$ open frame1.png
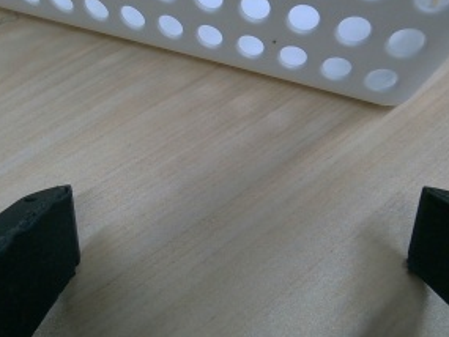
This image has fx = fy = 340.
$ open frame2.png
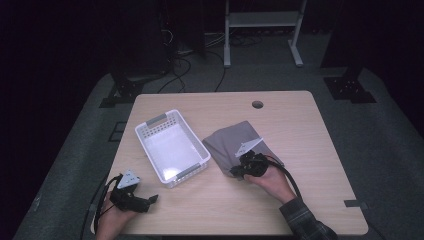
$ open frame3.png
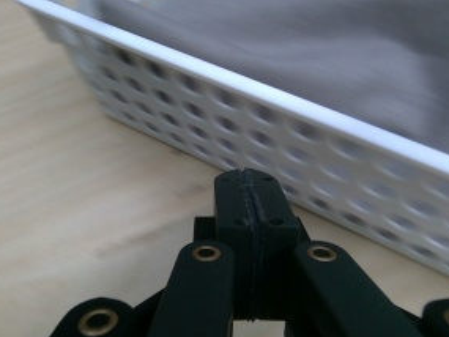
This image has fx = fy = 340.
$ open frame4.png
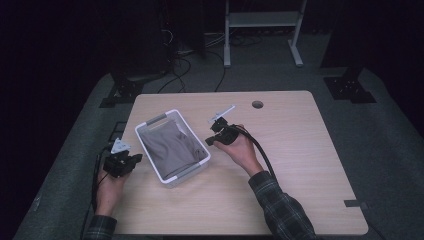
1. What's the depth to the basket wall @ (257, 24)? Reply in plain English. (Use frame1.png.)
Around 10.9 cm.
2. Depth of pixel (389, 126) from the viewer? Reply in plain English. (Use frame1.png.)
About 12.4 cm.
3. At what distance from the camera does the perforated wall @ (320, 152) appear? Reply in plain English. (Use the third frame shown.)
It's about 11.5 cm away.
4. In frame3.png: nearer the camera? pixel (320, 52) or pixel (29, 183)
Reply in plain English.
Pixel (29, 183) is closer.
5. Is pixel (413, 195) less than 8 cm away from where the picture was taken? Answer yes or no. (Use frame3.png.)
no
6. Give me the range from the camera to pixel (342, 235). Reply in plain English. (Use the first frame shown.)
Estimated at 10.5 cm.
